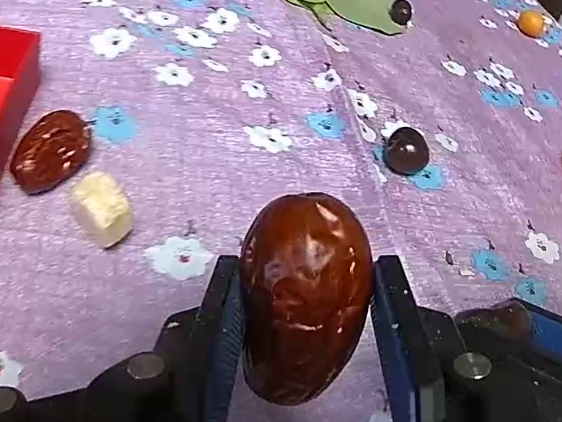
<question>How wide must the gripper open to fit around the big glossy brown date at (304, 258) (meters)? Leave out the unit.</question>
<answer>0.029</answer>
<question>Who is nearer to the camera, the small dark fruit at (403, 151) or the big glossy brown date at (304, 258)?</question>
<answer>big glossy brown date</answer>
